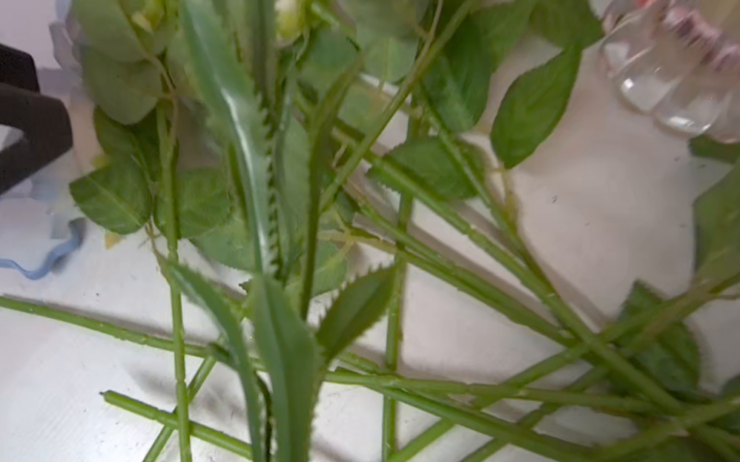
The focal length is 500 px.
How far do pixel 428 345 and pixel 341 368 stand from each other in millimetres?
41

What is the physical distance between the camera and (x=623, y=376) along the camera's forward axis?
20.8 centimetres

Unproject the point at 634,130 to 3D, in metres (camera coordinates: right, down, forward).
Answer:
(0.119, -0.041, 0.259)

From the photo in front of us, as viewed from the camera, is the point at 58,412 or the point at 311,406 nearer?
the point at 311,406

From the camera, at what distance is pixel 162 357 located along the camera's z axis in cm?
23.8

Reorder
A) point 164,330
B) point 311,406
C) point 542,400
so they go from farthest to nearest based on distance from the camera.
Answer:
1. point 164,330
2. point 542,400
3. point 311,406

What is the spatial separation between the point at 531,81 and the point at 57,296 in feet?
0.83

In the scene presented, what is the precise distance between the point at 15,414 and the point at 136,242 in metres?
0.11

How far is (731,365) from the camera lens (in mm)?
223

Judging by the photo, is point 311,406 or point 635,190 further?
point 635,190

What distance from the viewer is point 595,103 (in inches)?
10.39

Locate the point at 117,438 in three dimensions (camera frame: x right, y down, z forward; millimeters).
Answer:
(-128, 97, 226)

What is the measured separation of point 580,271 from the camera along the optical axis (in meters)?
0.24

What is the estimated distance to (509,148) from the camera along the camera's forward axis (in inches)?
9.37

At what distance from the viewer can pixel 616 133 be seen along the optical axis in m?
0.26

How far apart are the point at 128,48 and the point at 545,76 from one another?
0.609 ft

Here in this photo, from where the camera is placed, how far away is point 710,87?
247 millimetres

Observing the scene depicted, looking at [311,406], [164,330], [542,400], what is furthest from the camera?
[164,330]

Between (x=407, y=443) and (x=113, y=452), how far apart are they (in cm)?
14.5

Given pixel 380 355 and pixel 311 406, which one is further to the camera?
pixel 380 355

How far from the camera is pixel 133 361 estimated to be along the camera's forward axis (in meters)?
0.24

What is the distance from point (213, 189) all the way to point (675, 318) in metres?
0.20

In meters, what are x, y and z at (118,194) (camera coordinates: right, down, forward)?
(-0.118, -0.016, 0.219)
